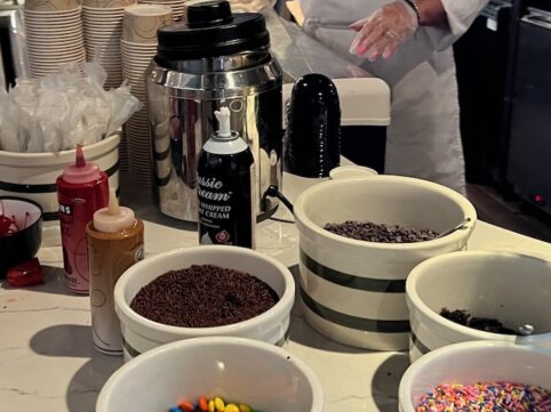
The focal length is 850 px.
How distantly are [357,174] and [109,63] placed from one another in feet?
1.79

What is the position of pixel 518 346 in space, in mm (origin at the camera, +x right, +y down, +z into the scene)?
(240, 138, 856)

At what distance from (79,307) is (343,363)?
0.39m

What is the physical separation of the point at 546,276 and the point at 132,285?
0.48 metres

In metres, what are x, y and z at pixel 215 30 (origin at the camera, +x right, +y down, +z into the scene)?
(-0.09, -0.28, 1.32)

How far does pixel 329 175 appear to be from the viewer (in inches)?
60.7

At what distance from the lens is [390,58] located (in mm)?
2258

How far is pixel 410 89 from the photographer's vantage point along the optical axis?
7.52 ft

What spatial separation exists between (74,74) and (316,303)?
2.19ft

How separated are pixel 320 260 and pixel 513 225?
263 cm

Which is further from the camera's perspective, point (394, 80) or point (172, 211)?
point (394, 80)

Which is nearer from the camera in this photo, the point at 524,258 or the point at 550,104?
the point at 524,258

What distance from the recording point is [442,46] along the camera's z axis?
2.26 m

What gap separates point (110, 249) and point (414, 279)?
38 centimetres

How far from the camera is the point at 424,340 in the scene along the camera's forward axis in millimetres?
961

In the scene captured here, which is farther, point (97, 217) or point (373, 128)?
point (373, 128)

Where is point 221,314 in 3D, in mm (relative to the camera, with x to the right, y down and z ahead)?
(-62, 123, 977)

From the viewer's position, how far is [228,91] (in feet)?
4.32

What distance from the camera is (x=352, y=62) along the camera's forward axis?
2.25 metres

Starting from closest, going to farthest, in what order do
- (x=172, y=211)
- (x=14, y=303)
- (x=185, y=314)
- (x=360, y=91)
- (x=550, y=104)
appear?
(x=185, y=314) → (x=14, y=303) → (x=172, y=211) → (x=360, y=91) → (x=550, y=104)

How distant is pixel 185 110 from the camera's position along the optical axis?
52.6 inches

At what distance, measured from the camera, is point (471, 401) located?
32.9 inches

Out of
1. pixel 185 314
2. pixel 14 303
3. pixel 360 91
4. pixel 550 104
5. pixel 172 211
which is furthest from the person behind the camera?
pixel 550 104
